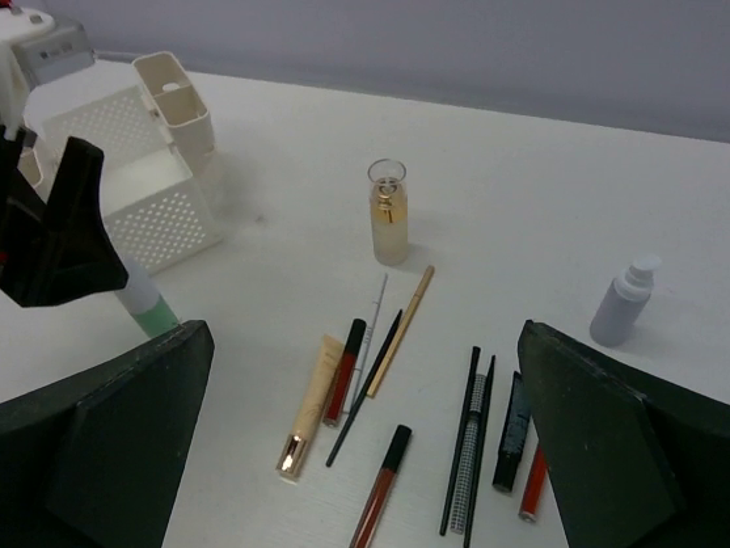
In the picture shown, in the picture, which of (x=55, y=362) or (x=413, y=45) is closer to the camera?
(x=55, y=362)

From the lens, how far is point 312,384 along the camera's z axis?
0.454 m

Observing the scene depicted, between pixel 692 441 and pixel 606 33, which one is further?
pixel 606 33

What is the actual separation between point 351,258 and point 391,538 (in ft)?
0.882

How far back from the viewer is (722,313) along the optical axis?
47.9 centimetres

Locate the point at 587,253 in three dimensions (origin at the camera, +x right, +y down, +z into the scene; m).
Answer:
(0.230, -0.021, 0.532)

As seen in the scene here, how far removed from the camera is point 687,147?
0.613 m

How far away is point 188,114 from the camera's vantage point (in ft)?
1.815

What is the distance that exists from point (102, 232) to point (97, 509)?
0.280 meters

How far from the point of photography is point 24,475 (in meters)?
0.070

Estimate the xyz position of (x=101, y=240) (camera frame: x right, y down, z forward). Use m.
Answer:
(-0.172, -0.022, 0.333)

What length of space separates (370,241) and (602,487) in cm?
47.4

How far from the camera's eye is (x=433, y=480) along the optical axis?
41.4 cm

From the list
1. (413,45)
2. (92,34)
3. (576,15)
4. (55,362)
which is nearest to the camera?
(55,362)

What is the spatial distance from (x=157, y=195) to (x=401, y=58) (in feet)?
1.326

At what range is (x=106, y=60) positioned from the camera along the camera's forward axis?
85.8cm

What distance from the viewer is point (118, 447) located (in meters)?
0.096

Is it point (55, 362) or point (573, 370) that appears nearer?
point (573, 370)

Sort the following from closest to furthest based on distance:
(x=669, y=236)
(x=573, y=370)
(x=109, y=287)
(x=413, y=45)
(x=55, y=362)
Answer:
1. (x=573, y=370)
2. (x=109, y=287)
3. (x=55, y=362)
4. (x=669, y=236)
5. (x=413, y=45)

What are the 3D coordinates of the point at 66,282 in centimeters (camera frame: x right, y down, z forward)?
(-19.0, 0.5, 32.4)

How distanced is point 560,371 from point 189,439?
9.4 cm

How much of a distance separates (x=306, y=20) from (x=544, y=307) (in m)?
0.511

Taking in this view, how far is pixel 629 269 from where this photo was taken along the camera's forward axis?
41.0 centimetres
